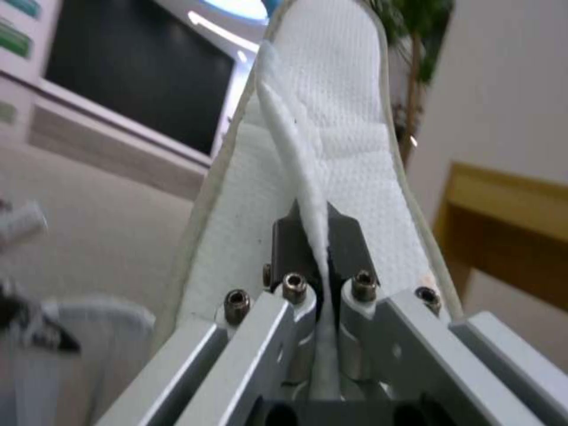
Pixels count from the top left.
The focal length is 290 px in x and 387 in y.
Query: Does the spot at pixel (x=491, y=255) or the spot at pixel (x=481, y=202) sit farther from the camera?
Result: The spot at pixel (x=491, y=255).
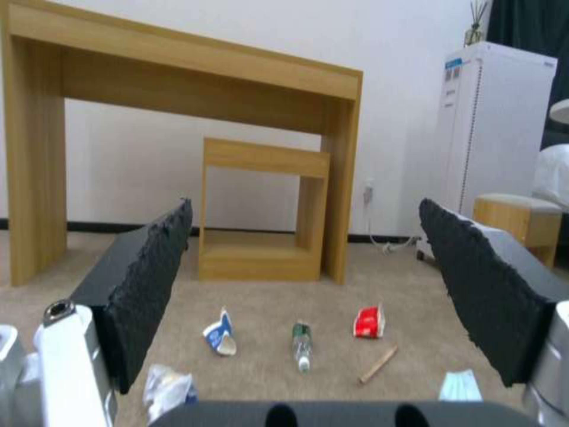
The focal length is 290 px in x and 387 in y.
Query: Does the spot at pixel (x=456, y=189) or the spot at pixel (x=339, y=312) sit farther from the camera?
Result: The spot at pixel (x=456, y=189).
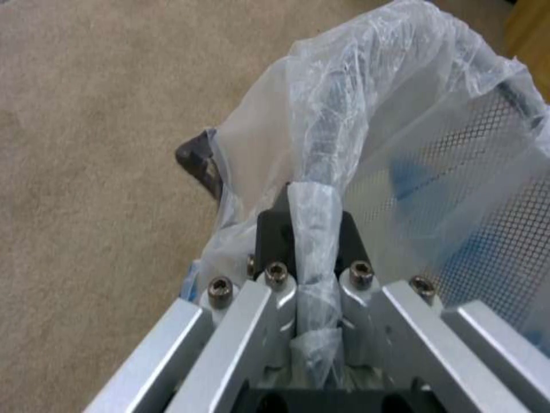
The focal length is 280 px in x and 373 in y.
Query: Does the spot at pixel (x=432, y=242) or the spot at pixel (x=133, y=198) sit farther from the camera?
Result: The spot at pixel (x=133, y=198).
